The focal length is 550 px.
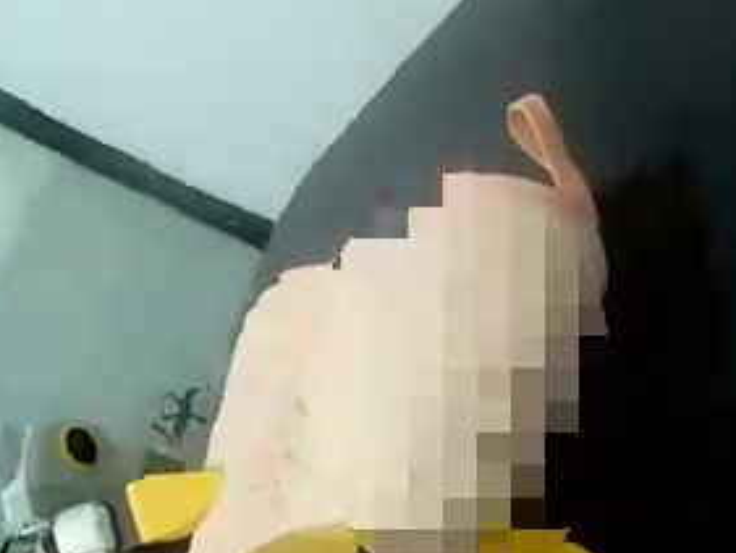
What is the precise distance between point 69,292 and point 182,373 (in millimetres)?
271

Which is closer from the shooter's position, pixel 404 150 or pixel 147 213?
pixel 404 150

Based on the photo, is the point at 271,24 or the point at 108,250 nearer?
the point at 271,24

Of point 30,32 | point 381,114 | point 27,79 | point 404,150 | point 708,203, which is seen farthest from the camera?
point 27,79

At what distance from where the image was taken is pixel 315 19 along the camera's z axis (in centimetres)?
65.9

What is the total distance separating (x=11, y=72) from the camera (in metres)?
0.88

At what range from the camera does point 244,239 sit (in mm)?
1168

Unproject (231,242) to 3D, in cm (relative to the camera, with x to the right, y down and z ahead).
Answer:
(-29.2, -7.2, 115.4)

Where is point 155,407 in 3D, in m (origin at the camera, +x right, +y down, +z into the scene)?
(-0.403, 0.244, 0.965)

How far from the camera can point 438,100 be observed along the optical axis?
1.439ft

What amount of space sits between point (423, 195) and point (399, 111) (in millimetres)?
200

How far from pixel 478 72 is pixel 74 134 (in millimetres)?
949

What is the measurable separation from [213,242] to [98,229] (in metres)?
0.25

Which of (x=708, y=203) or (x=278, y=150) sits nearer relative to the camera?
(x=708, y=203)

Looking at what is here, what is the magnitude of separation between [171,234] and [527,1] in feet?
2.98

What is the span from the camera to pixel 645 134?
7.23 inches

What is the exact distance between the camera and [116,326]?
97.5cm

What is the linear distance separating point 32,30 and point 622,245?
996 millimetres

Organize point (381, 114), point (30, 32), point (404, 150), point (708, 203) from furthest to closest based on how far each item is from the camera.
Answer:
point (30, 32)
point (381, 114)
point (404, 150)
point (708, 203)

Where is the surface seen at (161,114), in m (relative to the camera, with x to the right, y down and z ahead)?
(-0.378, -0.287, 0.914)

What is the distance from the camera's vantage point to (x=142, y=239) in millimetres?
1055

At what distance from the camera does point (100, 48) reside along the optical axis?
783 millimetres

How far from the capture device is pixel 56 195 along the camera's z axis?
982 mm
